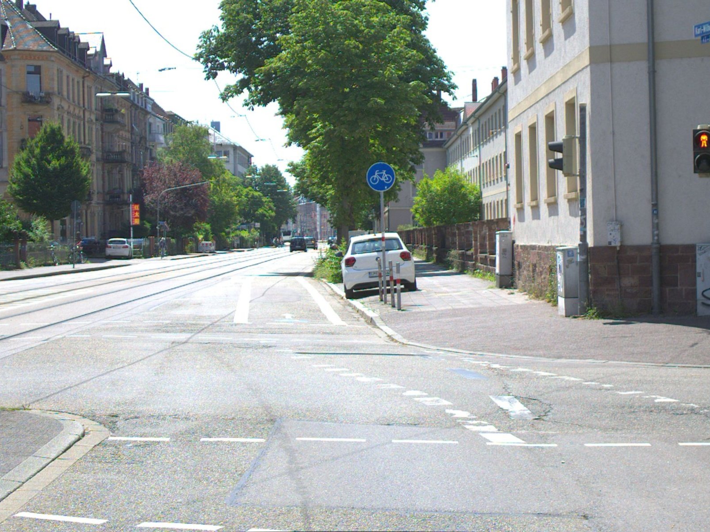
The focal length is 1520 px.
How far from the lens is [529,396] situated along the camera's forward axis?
46.5ft

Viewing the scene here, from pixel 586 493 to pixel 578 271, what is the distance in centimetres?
1471

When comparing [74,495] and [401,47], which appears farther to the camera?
[401,47]

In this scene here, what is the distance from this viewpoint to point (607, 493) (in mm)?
9314

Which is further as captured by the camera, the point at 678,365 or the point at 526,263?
the point at 526,263

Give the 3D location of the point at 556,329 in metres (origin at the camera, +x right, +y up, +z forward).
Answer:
(2.97, -0.93, 22.40)

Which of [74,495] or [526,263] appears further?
[526,263]

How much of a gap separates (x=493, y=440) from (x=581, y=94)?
14.8 meters

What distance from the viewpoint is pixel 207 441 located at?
11.3 metres

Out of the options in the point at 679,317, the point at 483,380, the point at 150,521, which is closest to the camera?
the point at 150,521

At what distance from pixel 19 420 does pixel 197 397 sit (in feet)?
8.84

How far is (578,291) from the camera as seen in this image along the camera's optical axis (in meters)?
23.8

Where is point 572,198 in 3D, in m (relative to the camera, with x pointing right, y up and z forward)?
(3.87, 1.19, 27.06)

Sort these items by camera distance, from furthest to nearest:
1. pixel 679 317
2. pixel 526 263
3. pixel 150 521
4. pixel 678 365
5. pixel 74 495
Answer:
pixel 526 263 → pixel 679 317 → pixel 678 365 → pixel 74 495 → pixel 150 521

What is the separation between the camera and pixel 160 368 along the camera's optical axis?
17.3 metres

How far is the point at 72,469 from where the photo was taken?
32.7 feet

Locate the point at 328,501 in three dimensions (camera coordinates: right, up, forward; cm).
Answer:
(-15, -136, 884)

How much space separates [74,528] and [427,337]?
50.2ft

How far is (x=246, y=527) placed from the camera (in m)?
8.06

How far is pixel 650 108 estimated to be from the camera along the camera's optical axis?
75.5ft

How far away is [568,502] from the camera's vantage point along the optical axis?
29.4ft

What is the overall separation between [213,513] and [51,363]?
9.72 metres

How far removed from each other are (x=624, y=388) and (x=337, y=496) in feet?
21.7
